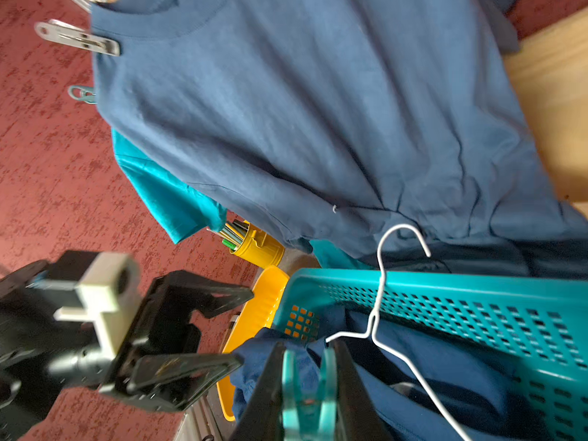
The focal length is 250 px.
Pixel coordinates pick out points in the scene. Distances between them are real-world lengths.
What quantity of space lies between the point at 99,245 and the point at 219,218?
0.408m

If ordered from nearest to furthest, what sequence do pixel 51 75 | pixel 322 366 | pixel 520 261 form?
pixel 322 366
pixel 520 261
pixel 51 75

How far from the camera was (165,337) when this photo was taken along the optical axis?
0.775 ft

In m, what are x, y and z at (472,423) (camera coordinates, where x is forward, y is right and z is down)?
(0.181, 0.134, 0.142)

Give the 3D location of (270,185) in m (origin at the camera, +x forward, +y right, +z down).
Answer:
(0.280, -0.026, -0.037)

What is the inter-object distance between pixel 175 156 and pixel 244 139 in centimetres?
7.9

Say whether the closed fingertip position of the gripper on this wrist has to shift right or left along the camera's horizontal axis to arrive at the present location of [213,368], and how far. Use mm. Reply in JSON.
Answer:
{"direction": "left", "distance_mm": 74}

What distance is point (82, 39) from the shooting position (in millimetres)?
233

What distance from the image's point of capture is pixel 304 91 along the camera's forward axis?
0.873ft

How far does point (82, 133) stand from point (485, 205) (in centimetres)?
82.7

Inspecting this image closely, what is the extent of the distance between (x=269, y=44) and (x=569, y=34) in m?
0.333

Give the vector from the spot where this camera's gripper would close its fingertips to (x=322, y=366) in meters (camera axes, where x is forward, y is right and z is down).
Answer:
(-0.016, 0.004, -0.005)

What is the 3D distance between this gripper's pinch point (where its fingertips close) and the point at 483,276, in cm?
15.4

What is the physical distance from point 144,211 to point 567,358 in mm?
799

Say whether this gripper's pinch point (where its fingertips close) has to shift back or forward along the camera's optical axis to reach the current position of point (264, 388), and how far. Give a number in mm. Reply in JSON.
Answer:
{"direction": "back", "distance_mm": 30}

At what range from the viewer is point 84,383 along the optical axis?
0.822 feet

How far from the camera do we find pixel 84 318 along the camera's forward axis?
19.0 cm

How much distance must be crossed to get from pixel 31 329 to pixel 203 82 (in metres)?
0.263

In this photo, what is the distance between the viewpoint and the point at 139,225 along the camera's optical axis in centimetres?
67.9

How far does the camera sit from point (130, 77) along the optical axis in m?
0.257

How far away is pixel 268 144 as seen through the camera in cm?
28.4

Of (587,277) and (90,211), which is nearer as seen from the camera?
(587,277)

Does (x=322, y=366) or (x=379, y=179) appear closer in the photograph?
(x=322, y=366)

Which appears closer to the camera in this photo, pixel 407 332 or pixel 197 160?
pixel 407 332

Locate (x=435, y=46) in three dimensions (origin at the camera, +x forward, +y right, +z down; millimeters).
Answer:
(233, 139, -160)

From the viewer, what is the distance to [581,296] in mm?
133

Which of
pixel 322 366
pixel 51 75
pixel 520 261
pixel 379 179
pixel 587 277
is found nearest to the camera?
pixel 322 366
